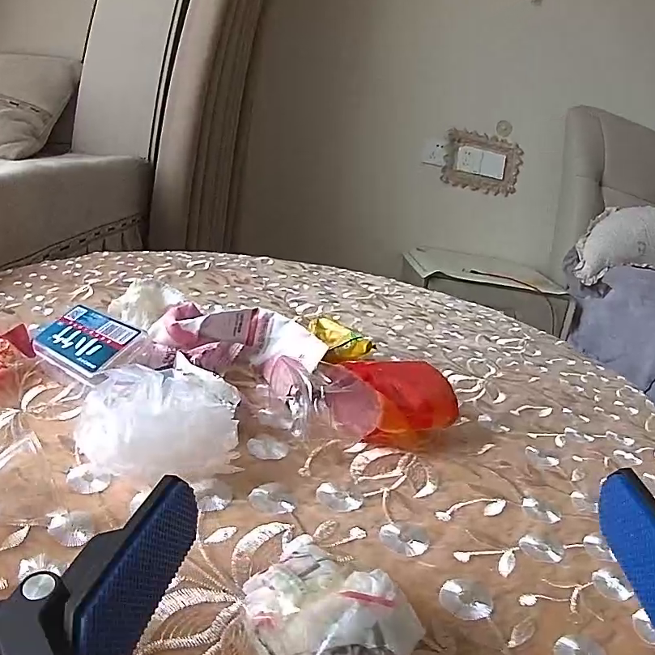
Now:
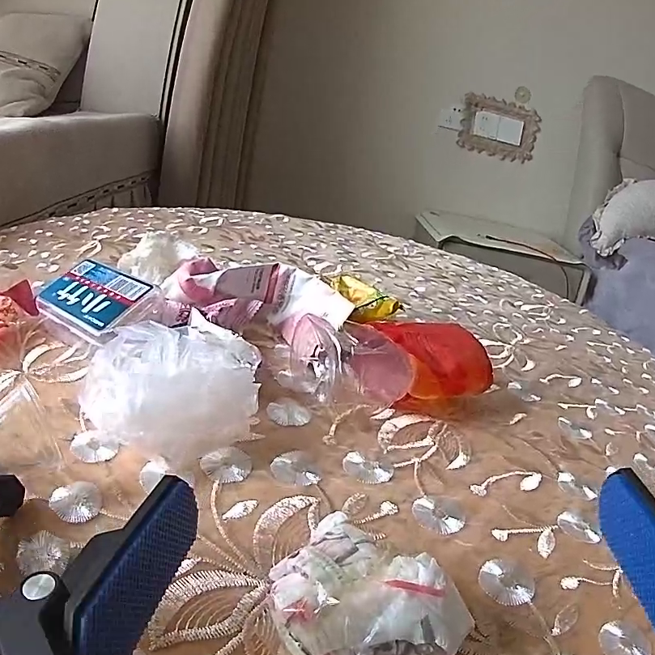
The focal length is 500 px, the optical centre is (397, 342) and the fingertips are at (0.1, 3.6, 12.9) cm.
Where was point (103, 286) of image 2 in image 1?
[94, 330]
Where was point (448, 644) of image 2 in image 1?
[398, 648]
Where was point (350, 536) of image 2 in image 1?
[313, 554]
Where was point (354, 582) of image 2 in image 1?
[314, 593]
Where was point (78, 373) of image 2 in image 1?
[73, 412]
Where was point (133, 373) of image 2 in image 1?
[121, 411]
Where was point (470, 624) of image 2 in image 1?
[421, 632]
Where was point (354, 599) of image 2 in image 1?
[313, 607]
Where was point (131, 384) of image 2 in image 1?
[120, 421]
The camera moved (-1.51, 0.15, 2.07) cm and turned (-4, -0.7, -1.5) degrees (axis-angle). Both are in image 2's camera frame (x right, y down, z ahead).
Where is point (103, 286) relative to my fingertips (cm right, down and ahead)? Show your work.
Same point in image 1: (94, 330)
Lens distortion: too large to triangulate
Depth by eye ≈ 27.2 cm
Right of the camera ≈ -18.4 cm
Down from the camera ≈ -3.6 cm
From the fingertips = (right, down, depth) − fingertips = (-18.4, -3.6, 27.2) − (0.1, 3.6, 12.9) = (-18.5, -7.2, 14.3) cm
Between the fingers? no
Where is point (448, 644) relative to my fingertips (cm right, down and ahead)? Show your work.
Same point in image 1: (398, 648)
Lens distortion: too large to triangulate
Depth by eye ≈ 12.5 cm
Right of the camera ≈ 1.5 cm
Down from the camera ≈ 8.7 cm
From the fingertips = (right, down, depth) − fingertips = (1.5, 8.7, 12.5) − (0.1, 3.6, 12.9) = (1.4, 5.1, -0.4) cm
Between the fingers? no
